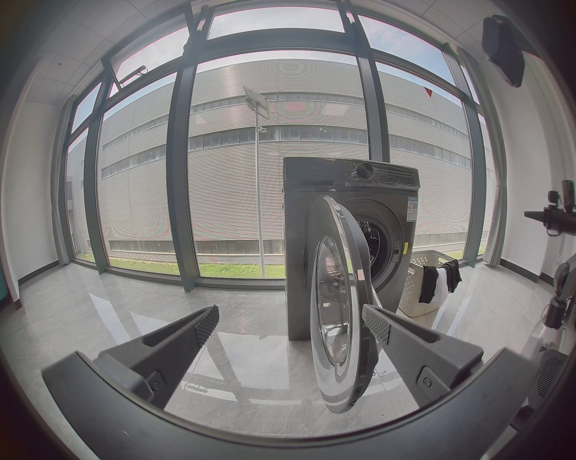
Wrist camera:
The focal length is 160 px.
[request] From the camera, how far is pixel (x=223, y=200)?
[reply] 43.4 in
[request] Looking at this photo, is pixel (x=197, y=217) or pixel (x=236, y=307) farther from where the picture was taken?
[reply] pixel (x=197, y=217)
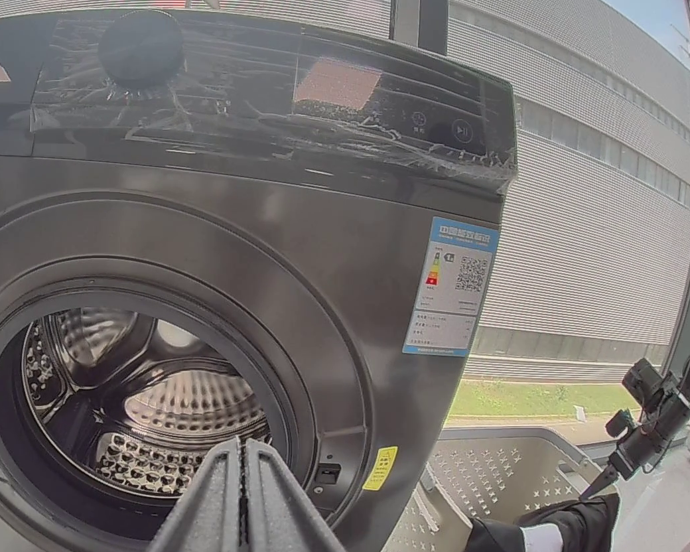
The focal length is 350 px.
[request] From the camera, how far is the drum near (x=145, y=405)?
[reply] 20.3 in
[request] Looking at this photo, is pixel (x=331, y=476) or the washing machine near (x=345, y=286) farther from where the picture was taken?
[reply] pixel (x=331, y=476)
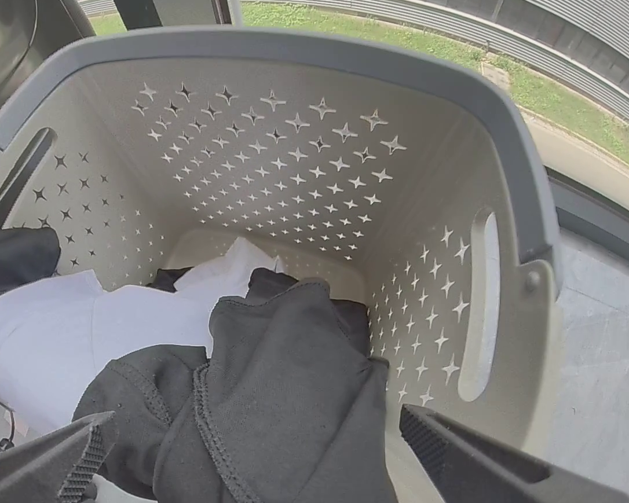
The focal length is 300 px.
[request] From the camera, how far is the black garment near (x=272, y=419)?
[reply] 4.4 in
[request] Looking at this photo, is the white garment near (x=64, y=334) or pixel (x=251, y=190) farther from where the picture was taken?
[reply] pixel (x=251, y=190)
